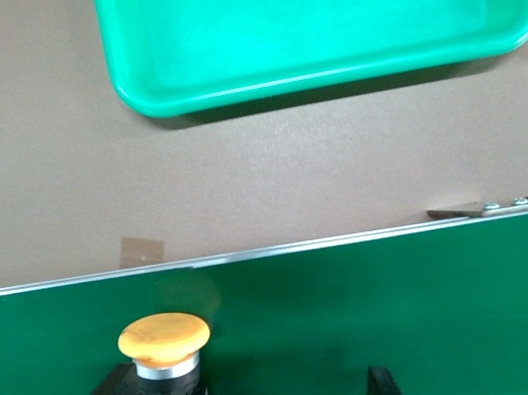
Which side of the image is free of the yellow-capped button at [159, 340], right or left?
(A) left (B) right
B
The yellow-capped button at [159, 340] never gets reached by a sideways scan starting at the image centre if the scan goes which way, right or left?
(A) left (B) right
B
